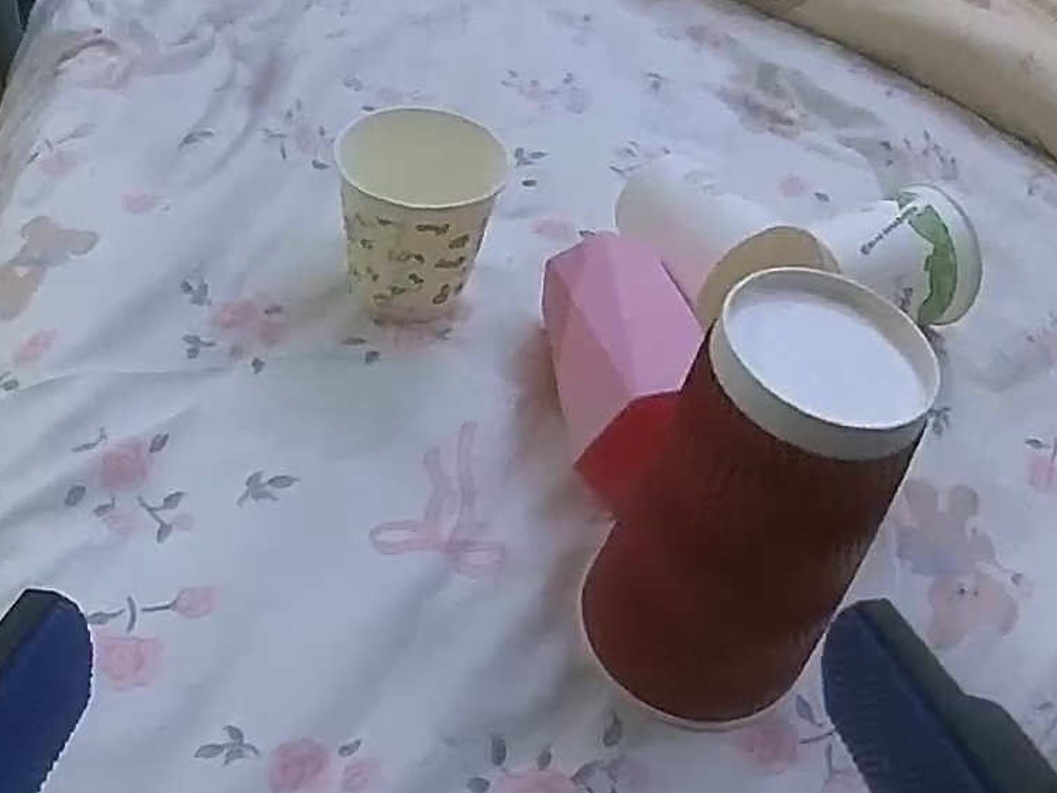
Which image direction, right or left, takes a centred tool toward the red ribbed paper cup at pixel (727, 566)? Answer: right
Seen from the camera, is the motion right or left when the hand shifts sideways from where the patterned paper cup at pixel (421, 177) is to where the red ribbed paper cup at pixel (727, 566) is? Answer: right
